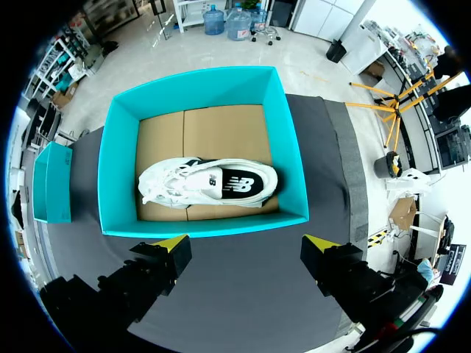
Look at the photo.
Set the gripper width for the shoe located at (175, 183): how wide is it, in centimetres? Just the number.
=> 7.3
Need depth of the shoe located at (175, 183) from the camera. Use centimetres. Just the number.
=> 25.5
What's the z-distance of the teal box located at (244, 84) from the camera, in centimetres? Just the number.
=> 29.4
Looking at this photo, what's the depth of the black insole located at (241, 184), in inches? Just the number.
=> 11.9
